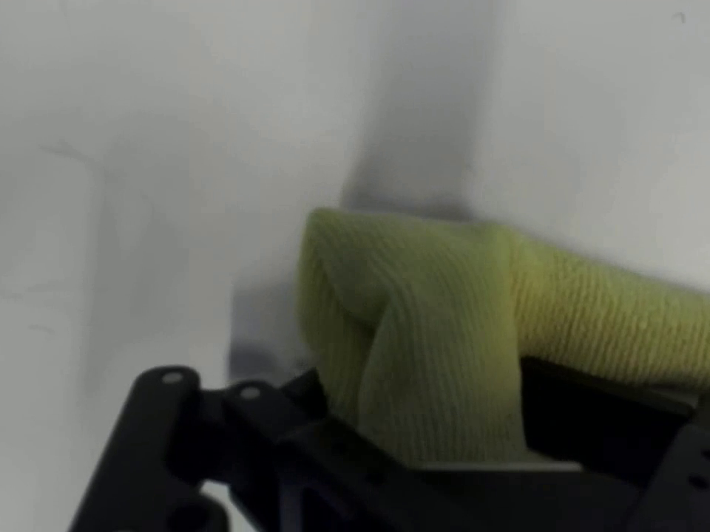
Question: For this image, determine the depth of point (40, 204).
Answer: About 151 millimetres

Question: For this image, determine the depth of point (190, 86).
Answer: About 142 millimetres

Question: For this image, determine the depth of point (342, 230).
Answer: About 126 millimetres

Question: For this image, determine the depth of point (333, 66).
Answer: About 139 millimetres

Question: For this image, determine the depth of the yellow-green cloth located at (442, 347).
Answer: About 112 millimetres

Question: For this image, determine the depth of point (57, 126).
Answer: About 147 millimetres

